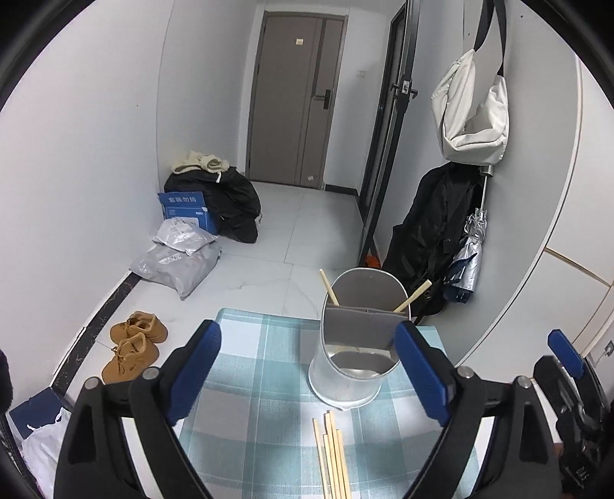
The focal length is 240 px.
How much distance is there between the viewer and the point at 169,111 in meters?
0.936

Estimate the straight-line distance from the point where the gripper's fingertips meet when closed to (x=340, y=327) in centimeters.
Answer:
15.9

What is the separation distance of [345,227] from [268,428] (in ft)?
5.434

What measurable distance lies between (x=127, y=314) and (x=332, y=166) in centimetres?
223.6

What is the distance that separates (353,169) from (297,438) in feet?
8.066

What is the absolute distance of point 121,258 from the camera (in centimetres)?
85.3

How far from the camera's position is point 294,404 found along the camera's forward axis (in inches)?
11.73

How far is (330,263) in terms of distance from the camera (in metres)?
1.363

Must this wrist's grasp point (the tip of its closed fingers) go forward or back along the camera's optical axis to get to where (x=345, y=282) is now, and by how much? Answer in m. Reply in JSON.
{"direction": "forward", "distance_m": 0.160}

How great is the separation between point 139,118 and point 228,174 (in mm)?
603

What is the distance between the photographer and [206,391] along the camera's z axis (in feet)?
0.943

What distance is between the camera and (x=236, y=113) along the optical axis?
75.06 inches

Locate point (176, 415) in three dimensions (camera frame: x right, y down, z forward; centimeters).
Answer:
(-4.3, 5.1, 5.7)

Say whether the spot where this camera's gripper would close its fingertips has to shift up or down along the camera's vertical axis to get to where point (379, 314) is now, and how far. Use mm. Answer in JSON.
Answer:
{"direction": "down", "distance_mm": 30}

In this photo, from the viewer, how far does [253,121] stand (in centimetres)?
211.2

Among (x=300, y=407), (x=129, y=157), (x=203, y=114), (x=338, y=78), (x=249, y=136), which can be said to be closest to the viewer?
(x=300, y=407)

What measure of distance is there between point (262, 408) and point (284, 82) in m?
2.539

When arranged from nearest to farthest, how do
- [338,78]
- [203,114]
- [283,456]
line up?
[283,456] < [203,114] < [338,78]

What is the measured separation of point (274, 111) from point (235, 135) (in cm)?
47.3

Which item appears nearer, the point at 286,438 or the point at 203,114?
the point at 286,438

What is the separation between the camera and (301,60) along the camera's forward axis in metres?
1.695

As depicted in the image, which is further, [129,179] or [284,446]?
[129,179]

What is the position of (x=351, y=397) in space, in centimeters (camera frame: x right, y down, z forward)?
(6.0, 18.3, 27.8)

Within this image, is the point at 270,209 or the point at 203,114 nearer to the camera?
the point at 203,114

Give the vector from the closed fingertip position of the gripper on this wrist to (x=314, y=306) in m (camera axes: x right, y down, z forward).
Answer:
(0.037, 0.169, 0.934)

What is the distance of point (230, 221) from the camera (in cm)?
126.4

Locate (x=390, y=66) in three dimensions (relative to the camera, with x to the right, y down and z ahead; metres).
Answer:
(0.731, -1.705, 1.445)
